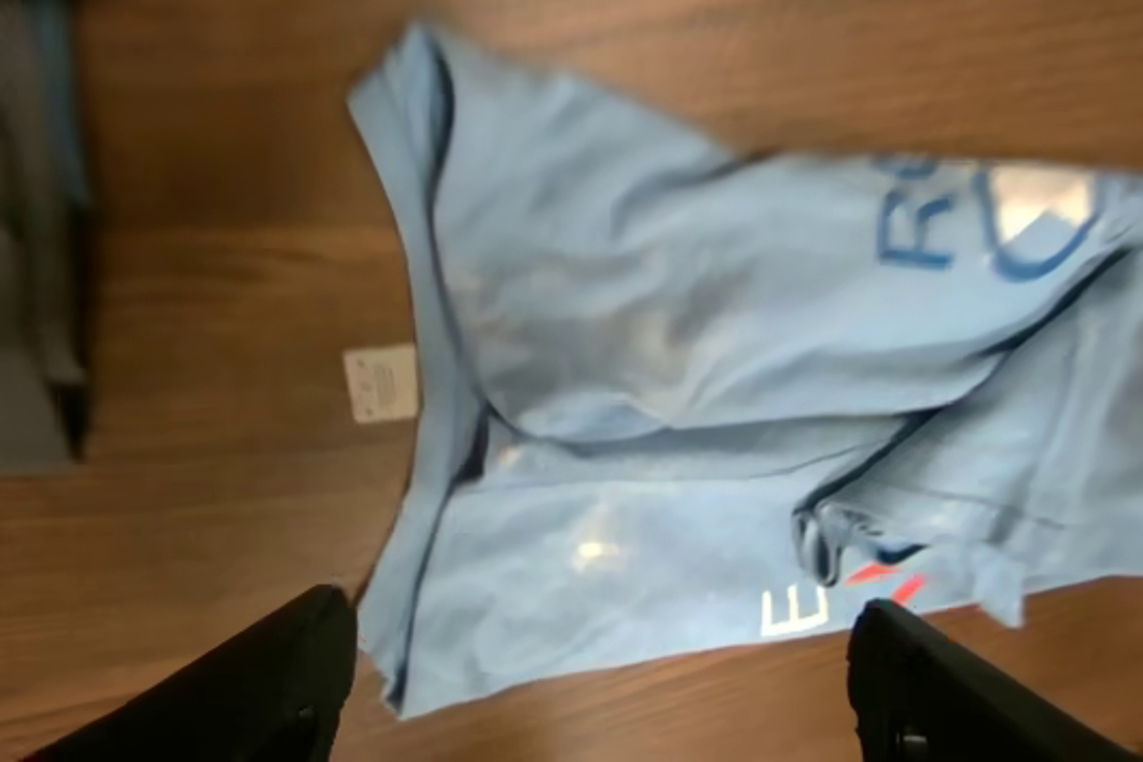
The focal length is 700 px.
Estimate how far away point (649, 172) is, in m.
0.235
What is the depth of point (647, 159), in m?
0.233
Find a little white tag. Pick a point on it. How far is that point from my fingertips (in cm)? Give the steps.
Where the fingertips would meet: at (602, 624), depth: about 9.5 cm
Little white tag: at (384, 386), depth: about 24.2 cm
Forward = object depth - fingertip depth = 24.2 - 9.5 = 14.7 cm
Right of the fingertips: about -7.8 cm
Down from the fingertips: about -3.1 cm
Distance = sqrt(forward^2 + right^2 + down^2) = sqrt(14.7^2 + (-7.8)^2 + (-3.1)^2) = 16.9 cm
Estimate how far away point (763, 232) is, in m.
0.235
